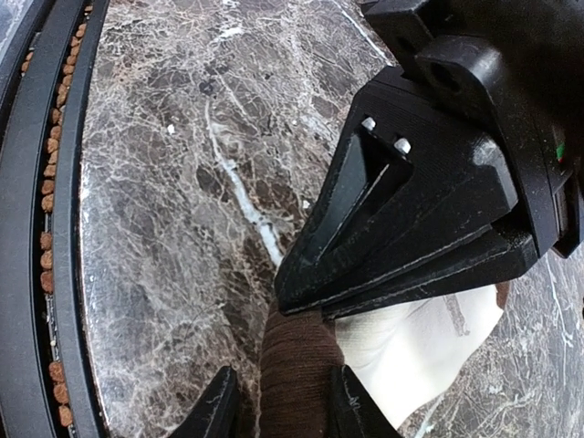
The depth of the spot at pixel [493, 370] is fifteen centimetres.
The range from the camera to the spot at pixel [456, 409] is thirteen centimetres.
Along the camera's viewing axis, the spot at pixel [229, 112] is fifteen centimetres out.
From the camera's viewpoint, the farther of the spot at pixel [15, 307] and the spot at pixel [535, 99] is the spot at pixel [15, 307].
